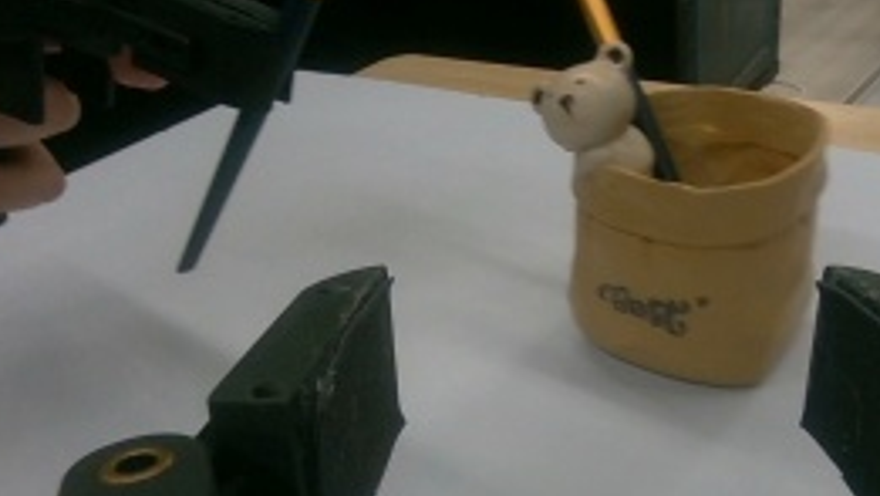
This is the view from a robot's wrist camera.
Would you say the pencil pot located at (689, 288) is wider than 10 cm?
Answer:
No
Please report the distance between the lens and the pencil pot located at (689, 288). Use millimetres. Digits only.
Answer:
221
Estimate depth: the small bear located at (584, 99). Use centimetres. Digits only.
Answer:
20.6
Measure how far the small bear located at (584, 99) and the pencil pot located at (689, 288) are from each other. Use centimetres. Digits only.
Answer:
6.3
